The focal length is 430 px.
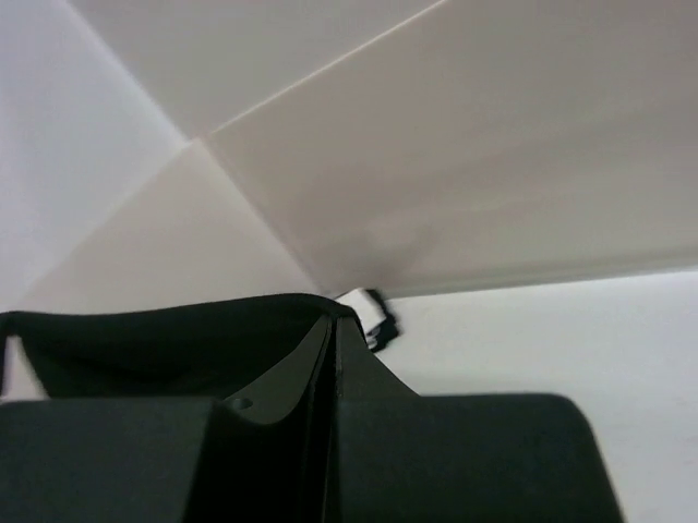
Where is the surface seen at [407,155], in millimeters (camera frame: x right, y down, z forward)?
(104, -204, 794)

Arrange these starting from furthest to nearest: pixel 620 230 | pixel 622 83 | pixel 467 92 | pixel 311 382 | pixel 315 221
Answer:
pixel 315 221 → pixel 620 230 → pixel 467 92 → pixel 622 83 → pixel 311 382

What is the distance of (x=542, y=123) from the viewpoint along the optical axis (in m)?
0.651

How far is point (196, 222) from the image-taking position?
96.6cm

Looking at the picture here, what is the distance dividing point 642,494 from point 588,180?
452 mm

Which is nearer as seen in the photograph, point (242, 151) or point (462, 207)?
point (462, 207)

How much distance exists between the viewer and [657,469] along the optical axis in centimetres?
53.2

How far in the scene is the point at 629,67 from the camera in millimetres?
551

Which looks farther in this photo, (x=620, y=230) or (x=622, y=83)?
(x=620, y=230)

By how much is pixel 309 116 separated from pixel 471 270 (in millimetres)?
480

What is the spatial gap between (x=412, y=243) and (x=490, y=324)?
249 mm

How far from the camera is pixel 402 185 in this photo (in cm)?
85.4

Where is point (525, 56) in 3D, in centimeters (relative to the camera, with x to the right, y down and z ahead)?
(24.2, -29.1, 59.0)

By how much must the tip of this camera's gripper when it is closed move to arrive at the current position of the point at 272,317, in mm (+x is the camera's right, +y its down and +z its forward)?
(-35, 7, 68)

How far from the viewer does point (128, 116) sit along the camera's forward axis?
90.4cm

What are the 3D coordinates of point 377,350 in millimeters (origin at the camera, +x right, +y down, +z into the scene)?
(60, 188, 954)

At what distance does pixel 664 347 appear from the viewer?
631mm

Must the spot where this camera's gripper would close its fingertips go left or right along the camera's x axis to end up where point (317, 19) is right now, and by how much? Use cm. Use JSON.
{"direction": "left", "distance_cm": 4.7}

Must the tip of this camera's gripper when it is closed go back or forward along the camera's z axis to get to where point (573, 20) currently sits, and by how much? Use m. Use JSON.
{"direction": "forward", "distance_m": 0.387}

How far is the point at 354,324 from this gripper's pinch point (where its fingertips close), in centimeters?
1.7

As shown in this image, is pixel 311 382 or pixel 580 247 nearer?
pixel 311 382

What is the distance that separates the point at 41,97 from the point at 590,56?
91.3 cm

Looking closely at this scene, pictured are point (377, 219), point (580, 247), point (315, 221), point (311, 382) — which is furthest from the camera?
point (315, 221)

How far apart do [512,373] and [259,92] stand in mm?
699

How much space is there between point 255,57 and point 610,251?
73.3 centimetres

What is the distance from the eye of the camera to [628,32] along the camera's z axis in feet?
1.718

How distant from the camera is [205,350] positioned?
25.8cm
